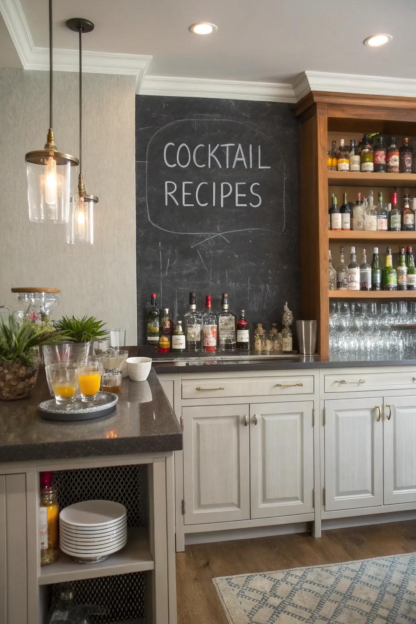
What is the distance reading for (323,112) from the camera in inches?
124

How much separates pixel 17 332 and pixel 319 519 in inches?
79.5

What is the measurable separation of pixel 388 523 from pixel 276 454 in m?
0.85

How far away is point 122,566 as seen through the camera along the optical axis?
1.27m

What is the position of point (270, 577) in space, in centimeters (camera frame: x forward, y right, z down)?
(235, 29, 125)

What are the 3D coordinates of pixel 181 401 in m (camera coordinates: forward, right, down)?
(2.65, -0.14, 0.48)

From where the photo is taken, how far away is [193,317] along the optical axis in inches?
130

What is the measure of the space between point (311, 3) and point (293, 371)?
1829 millimetres

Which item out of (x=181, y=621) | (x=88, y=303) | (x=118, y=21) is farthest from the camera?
(x=88, y=303)

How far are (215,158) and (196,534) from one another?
234cm

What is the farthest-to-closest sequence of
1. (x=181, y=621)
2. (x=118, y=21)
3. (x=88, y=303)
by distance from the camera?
(x=88, y=303) → (x=118, y=21) → (x=181, y=621)

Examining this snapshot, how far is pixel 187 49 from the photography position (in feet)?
9.20

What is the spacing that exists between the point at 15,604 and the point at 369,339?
274 centimetres

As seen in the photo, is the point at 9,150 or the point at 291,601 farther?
the point at 9,150

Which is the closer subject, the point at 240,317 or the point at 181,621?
the point at 181,621

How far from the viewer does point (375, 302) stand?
11.6 feet

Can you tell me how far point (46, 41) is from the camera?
271 centimetres

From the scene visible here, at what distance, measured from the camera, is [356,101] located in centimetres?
319

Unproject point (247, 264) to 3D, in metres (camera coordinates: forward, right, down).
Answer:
(3.41, 0.27, -0.32)

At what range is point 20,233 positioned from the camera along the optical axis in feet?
9.49

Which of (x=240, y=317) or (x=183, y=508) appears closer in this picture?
(x=183, y=508)

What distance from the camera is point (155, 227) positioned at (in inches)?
130

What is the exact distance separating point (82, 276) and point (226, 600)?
73.1 inches
